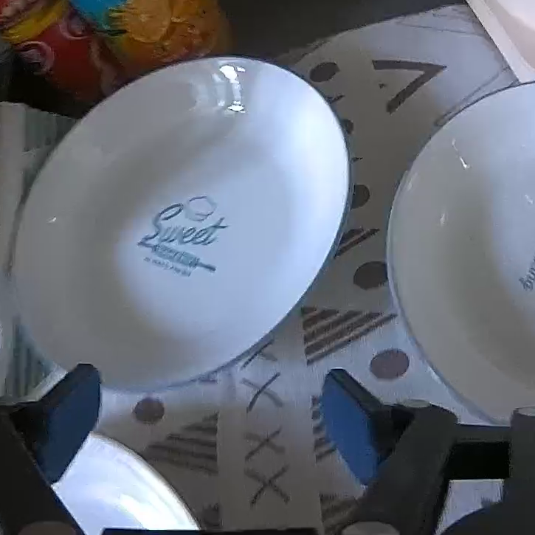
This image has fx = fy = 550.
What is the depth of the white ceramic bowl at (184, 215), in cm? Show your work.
Physical span: about 19.5 cm
Edge pixels: (71, 366), (291, 73)
Span in pixels = sqrt((291 - 71)^2 + (366 - 73)^2) = 366 px
Distance from the camera = focal length * physical span / span in pixels = 550 * 19.5 / 366 = 29.3 cm
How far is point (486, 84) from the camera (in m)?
0.269
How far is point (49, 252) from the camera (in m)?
0.320
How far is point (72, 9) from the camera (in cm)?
33.7
